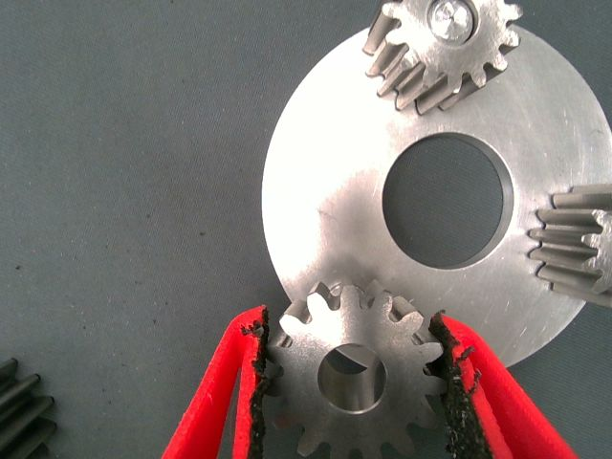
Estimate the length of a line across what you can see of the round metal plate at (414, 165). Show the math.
Real size ~ 10.4 cm
Opposite edges: (277, 124), (546, 206)
Size in pixels = sqrt((546 - 277)**2 + (206 - 124)**2) = 281 px
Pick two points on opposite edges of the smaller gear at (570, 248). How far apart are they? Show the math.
Real size ~ 3.6 cm
Opposite edges: (570, 192), (570, 295)
Size in pixels = 295 - 192 = 103 px
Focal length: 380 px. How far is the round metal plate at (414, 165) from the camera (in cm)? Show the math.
Distance = focal length * real size / size in pixels = 380 * 10.4 / 281 = 14.1 cm
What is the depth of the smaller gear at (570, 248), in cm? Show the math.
Distance = focal length * real size / size in pixels = 380 * 3.6 / 103 = 13.3 cm
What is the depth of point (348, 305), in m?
0.082
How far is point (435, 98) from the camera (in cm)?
12.0
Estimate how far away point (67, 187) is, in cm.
13.3
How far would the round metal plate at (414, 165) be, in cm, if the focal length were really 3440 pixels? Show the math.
Distance = focal length * real size / size in pixels = 3440 * 10.4 / 281 = 127.3 cm
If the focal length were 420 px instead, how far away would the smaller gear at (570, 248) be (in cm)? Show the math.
Distance = focal length * real size / size in pixels = 420 * 3.6 / 103 = 14.7 cm
